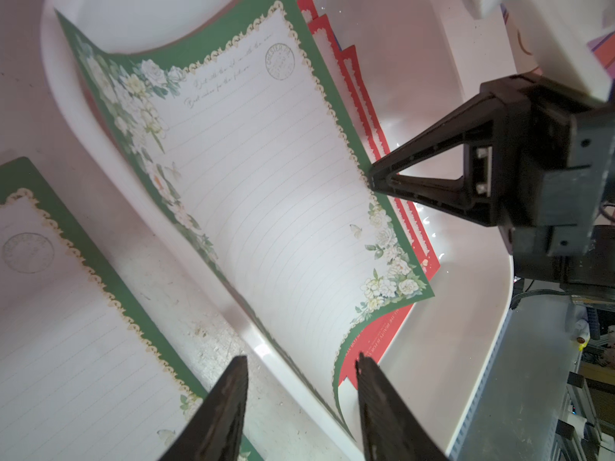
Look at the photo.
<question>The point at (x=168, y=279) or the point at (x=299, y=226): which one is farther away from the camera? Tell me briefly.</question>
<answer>It would be the point at (x=299, y=226).</answer>
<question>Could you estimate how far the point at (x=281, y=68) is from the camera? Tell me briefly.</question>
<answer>17.4 cm.</answer>
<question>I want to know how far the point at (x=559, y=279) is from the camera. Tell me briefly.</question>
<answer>37.4 cm.</answer>
